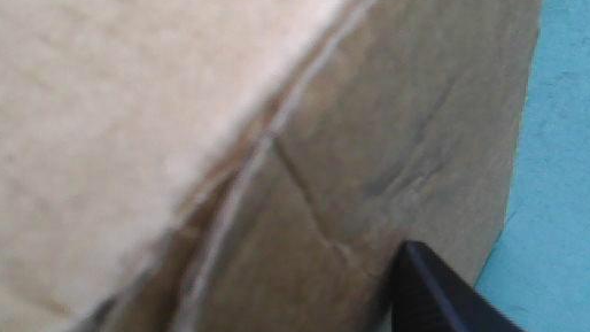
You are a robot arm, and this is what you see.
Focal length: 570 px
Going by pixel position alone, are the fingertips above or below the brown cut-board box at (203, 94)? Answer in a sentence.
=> The fingertips appear below the brown cut-board box at (203, 94) in the camera image.
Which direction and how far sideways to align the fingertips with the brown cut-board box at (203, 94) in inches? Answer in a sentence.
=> I need to move sideways to line up with the brown cut-board box, and the move is 0.4 inches to the left.
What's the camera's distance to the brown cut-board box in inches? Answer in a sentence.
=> The depth of the brown cut-board box is 2.5 inches.
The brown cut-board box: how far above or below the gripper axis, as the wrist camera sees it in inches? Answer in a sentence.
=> The up/down offset of the brown cut-board box from the tool axis, in the gripper's own frame, is 2.2 inches up.
